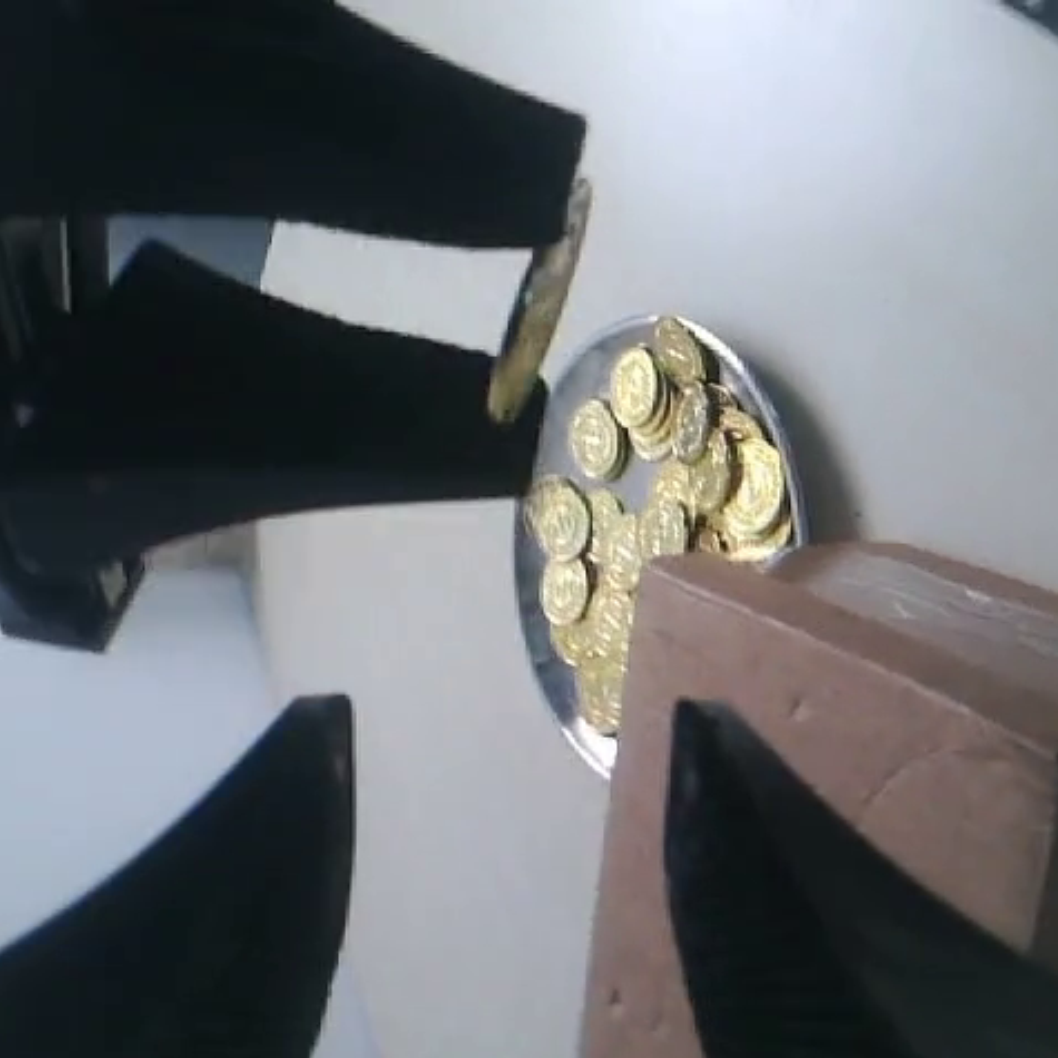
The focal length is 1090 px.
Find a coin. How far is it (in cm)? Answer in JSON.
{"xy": [595, 435], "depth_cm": 51.3}
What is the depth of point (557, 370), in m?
0.555
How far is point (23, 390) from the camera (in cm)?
15.4
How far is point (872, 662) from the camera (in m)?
0.245
